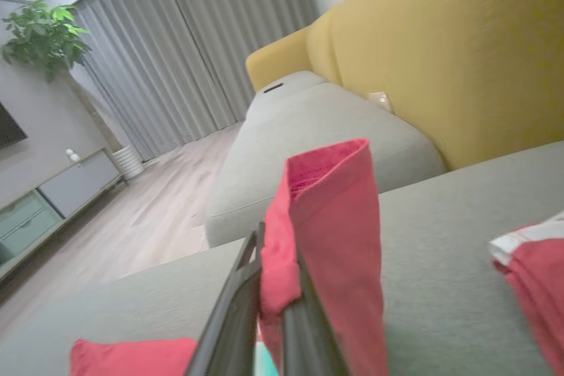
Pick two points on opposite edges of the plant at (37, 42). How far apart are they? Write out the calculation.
Physical size: about 75.6 cm
Edges: (6, 61), (71, 23)
Size in the image = sqrt((71 - 6)^2 + (61 - 23)^2) = 75 px
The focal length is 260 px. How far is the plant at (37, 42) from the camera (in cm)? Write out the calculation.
Depth = focal length * physical size / size in the image = 260 * 75.6 / 75 = 262.1 cm
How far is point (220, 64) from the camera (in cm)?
336.7
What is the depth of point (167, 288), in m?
0.364
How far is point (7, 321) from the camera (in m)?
1.369
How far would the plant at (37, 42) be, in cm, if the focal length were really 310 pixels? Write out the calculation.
Depth = focal length * physical size / size in the image = 310 * 75.6 / 75 = 312.5 cm
